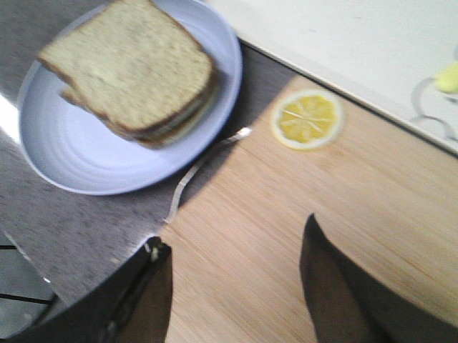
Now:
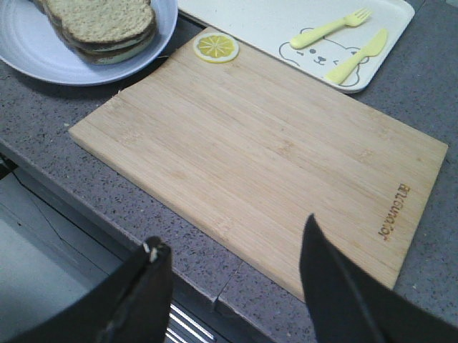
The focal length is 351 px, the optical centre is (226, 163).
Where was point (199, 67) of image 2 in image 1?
[278, 159]
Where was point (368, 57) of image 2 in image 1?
out of view
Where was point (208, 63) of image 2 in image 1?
[294, 152]
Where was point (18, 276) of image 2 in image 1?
hidden
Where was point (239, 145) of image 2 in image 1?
hidden
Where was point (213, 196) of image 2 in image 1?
out of view
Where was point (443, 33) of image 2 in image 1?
out of view
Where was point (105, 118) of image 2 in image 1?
hidden
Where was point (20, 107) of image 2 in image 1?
[67, 232]
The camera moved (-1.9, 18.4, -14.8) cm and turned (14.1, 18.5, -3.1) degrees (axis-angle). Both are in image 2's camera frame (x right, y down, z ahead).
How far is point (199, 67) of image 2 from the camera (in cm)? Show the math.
Same point in image 1: (278, 159)
Lens distortion: small
With the camera's turn undone = (278, 159) rotated by (-14.1, -18.5, 3.1) degrees = (161, 248)
Disparity in y = 248 - 67 = 181 px
Pixels from centre = 248 - 163 = 85 px
Depth = (focal length * move down - pixels from centre * move ahead) / disparity = (351 * 18.4 - 85 * (-14.8)) / 181 = (6458.4 - (-1258)) / 181 = 7716.4 / 181 = 42.6 cm
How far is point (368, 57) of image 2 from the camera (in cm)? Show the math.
Same point in image 1: out of view, so can't triangulate
Depth by eye: about 49.0 cm
